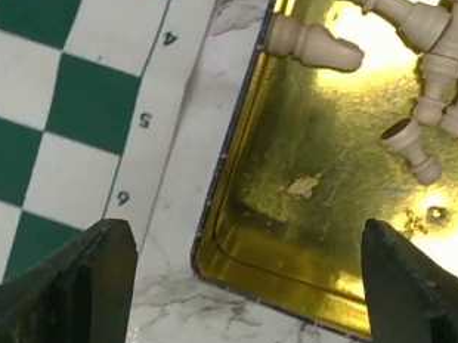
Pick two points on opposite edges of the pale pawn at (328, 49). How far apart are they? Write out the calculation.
Actual size ≈ 3.9 cm
Endpoints: (269, 31), (362, 60)
Size in the image = sqrt((362 - 269)^2 + (60 - 31)^2) = 97 px
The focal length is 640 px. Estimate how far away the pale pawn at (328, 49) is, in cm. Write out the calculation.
Distance from the camera = focal length * actual size / size in the image = 640 * 3.9 / 97 = 25.7 cm
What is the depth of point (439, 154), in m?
0.271
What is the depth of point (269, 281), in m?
0.270
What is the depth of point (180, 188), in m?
0.284
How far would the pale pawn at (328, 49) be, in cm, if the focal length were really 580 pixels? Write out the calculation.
Distance from the camera = focal length * actual size / size in the image = 580 * 3.9 / 97 = 23.3 cm
